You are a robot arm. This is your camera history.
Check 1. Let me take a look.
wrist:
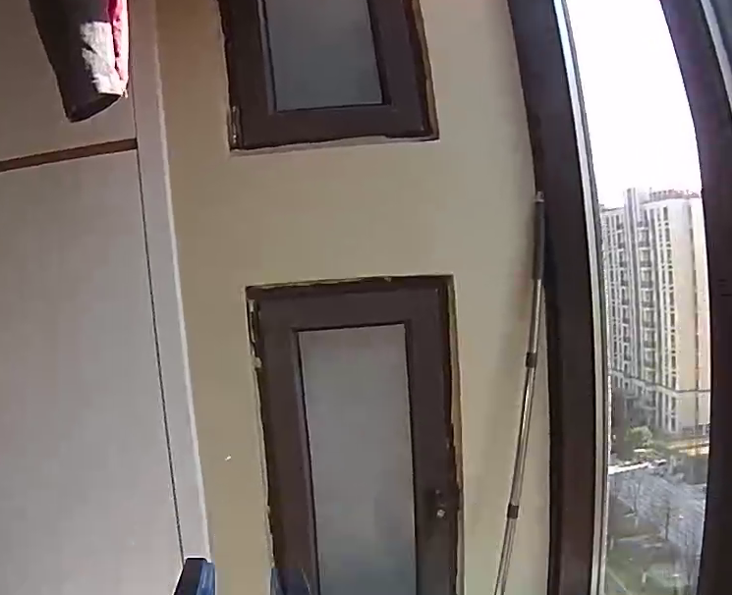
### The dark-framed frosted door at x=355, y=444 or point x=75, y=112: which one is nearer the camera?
Point x=75, y=112

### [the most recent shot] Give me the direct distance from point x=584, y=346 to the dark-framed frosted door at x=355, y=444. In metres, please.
Approx. 0.54 m

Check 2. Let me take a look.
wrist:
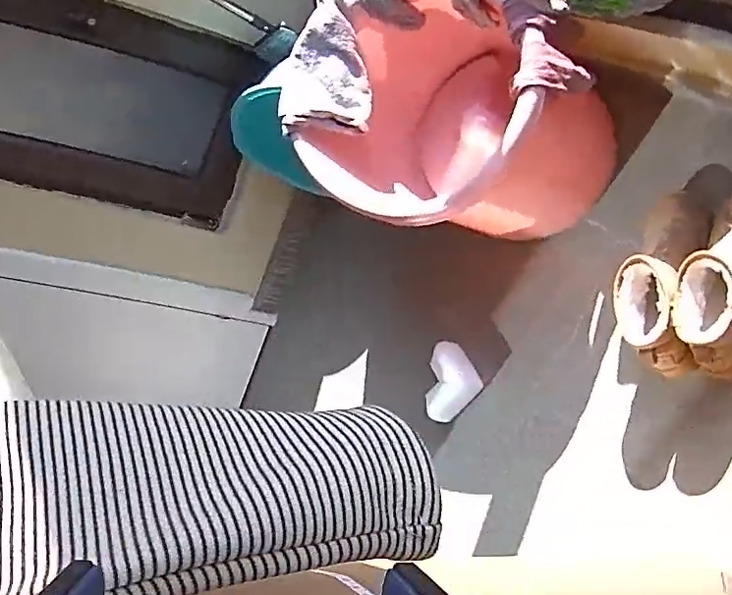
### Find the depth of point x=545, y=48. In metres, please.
Approx. 0.84 m

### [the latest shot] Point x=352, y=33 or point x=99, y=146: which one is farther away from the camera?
Point x=99, y=146

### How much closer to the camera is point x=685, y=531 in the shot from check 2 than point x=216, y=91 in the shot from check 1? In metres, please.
0.77 m

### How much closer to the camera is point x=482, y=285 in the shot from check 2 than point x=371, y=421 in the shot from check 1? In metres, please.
0.47 m

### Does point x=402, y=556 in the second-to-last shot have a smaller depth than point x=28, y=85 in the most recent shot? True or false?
False

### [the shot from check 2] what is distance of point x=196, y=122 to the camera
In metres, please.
Approx. 1.57 m

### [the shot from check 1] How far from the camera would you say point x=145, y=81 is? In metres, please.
Approx. 1.49 m

